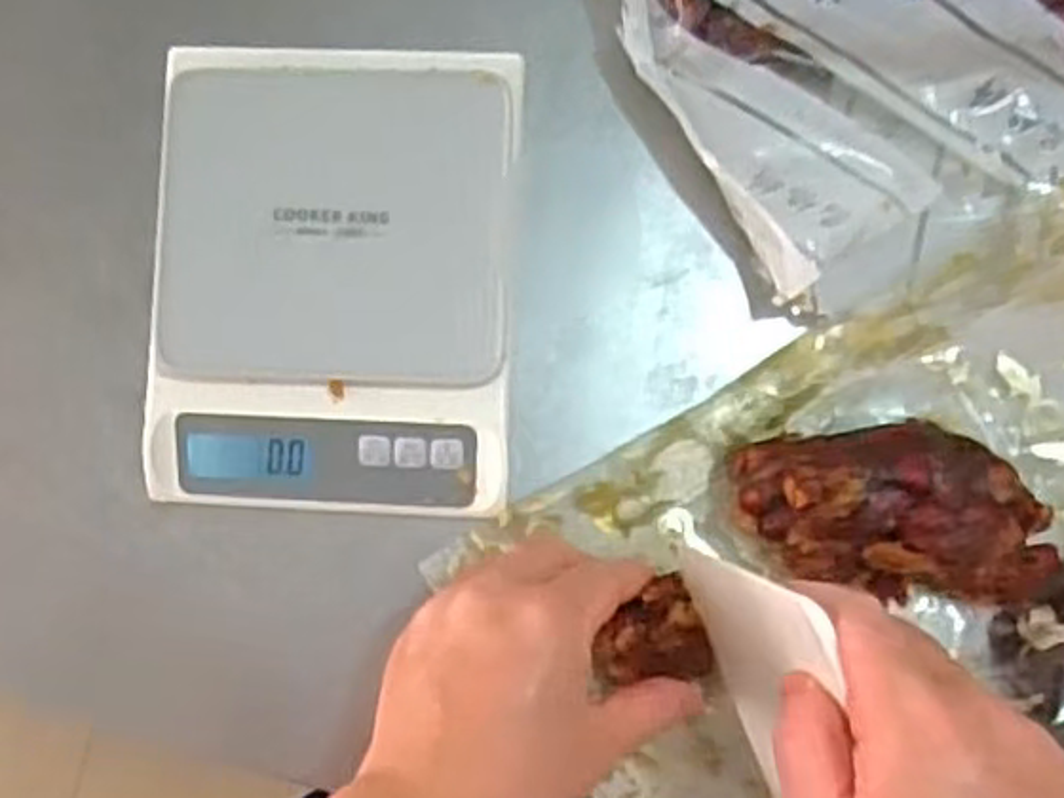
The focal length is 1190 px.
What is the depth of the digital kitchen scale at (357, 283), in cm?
48.5
